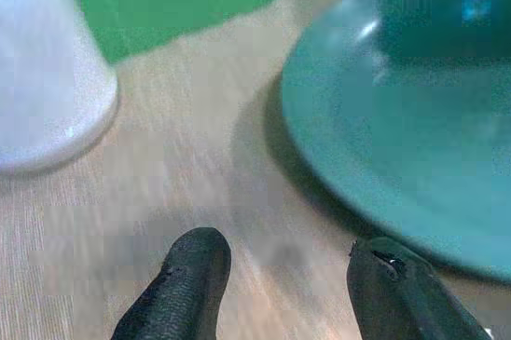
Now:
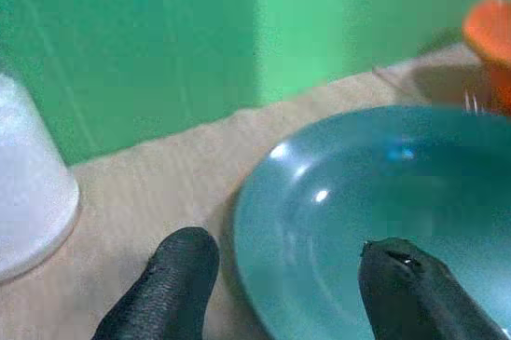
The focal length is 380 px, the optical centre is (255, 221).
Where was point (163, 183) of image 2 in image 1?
[202, 73]
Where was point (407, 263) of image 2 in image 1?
on the gripper
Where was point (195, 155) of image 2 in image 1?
[235, 44]
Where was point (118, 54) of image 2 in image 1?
out of view
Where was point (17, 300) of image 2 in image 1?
[62, 183]
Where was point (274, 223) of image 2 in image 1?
[325, 88]
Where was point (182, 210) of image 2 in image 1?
[223, 95]
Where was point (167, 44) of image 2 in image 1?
out of view
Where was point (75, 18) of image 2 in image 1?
out of view
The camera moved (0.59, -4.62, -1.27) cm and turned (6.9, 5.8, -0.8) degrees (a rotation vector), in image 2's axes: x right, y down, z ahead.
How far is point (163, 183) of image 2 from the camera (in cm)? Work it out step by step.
Same point in image 1: (202, 73)
Lens distortion: small
Without the rotation = (202, 73) rotated by (-6.9, -5.8, 0.8) degrees = (167, 120)
Shift in y = 120 − 183 = -63 px
Pixels from centre = 120 − 221 = -101 px
Depth = (focal length × move down − pixels from centre × move ahead) ÷ shift = (380 × (-4.62) − (-101) × (-1.27)) ÷ (-63) = (-1755.6 − 128.27) ÷ (-63) = -1883.87 ÷ (-63) = 29.9 cm
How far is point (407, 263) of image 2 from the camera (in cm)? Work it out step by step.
Same point in image 1: it moves with the camera, so can't triangulate
Depth ≈ 8.0 cm
